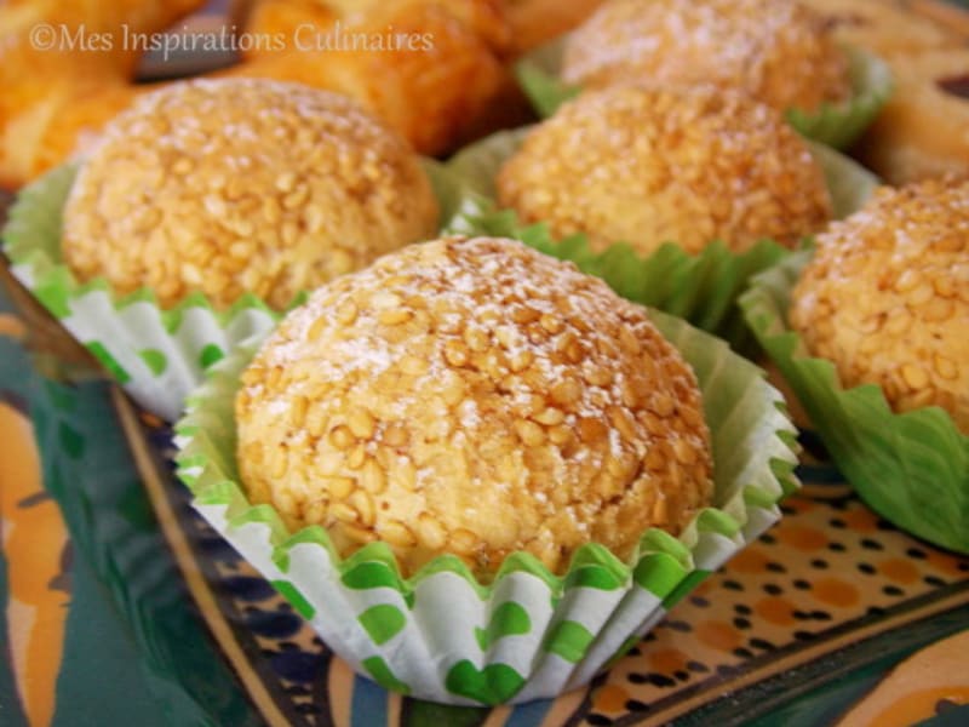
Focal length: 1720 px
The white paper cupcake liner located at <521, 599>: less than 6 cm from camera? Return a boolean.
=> false
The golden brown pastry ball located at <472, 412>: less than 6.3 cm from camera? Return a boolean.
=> false
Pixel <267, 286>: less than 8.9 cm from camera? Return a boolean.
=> false
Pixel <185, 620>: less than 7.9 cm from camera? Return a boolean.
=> false
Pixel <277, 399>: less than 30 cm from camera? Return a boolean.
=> true
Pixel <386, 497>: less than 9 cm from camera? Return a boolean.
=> false
